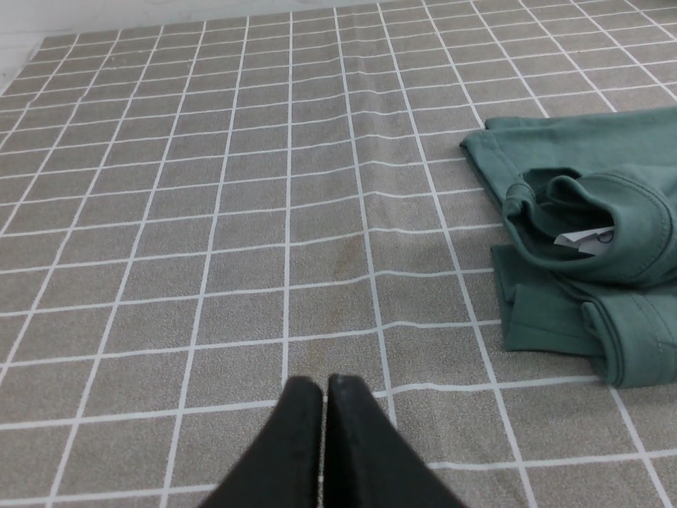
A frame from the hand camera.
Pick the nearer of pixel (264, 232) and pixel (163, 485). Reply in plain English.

I'd say pixel (163, 485).

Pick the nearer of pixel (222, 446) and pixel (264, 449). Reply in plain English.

I'd say pixel (264, 449).

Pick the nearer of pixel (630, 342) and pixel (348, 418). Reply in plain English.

I'd say pixel (348, 418).

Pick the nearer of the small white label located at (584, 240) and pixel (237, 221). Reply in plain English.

I'd say the small white label located at (584, 240).

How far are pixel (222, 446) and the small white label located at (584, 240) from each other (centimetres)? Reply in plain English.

Roughly 18.2 cm in a straight line.

